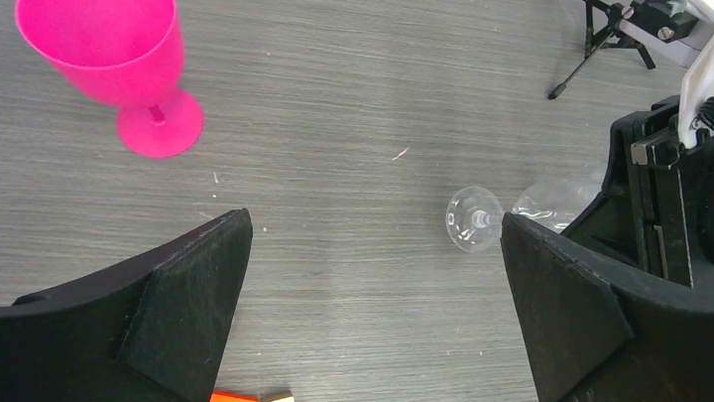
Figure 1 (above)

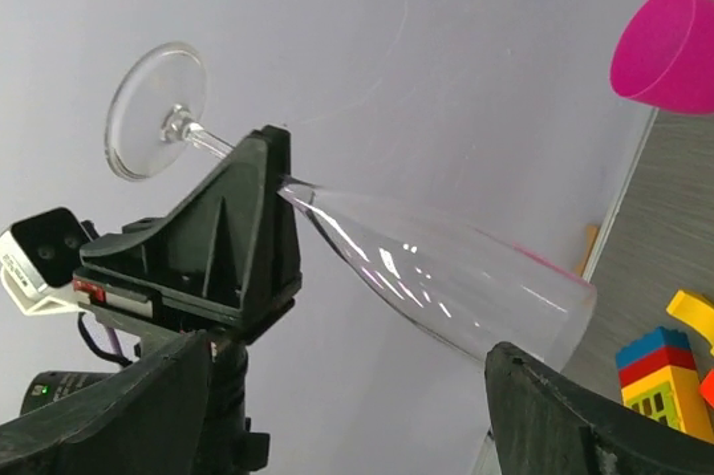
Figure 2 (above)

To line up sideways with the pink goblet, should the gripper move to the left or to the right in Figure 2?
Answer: right
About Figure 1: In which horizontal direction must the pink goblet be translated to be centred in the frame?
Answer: right
